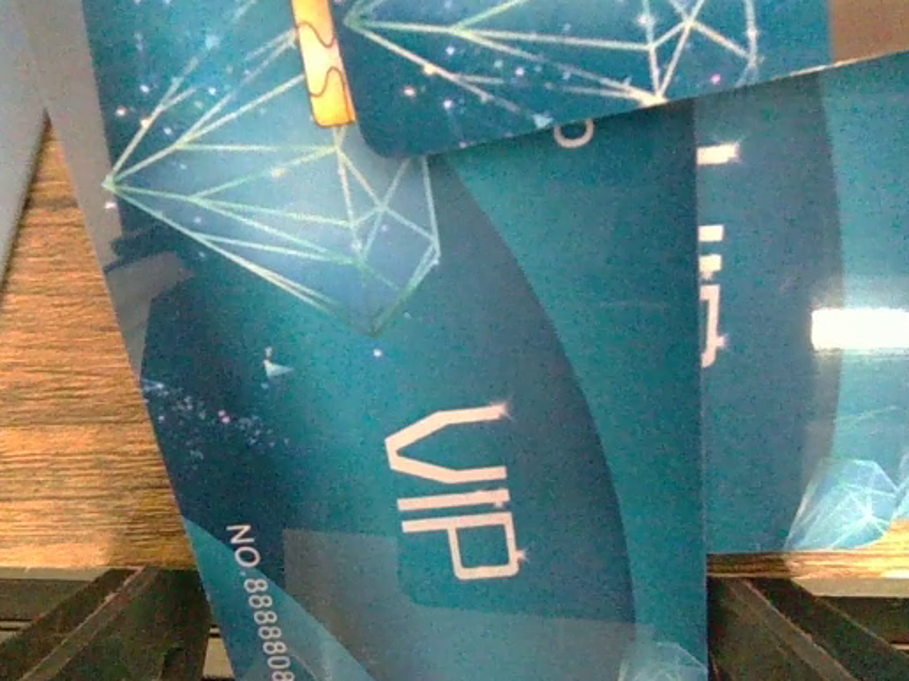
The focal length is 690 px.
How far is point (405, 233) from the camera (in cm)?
6.2
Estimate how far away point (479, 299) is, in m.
0.06
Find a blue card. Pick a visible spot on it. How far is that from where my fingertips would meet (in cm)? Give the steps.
Where the fingertips would meet: pixel (435, 568), depth ~ 9.5 cm
Blue card: pixel (417, 367), depth ~ 6.6 cm
Ahead = object depth - fingertip depth = 6.6 - 9.5 = -2.9 cm
Right of the fingertips ~ -0.2 cm
Down from the fingertips ~ -3.0 cm
Distance = sqrt(ahead**2 + right**2 + down**2) = sqrt((-2.9)**2 + (-0.2)**2 + (-3.0)**2) = 4.2 cm
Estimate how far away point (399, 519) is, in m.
0.07
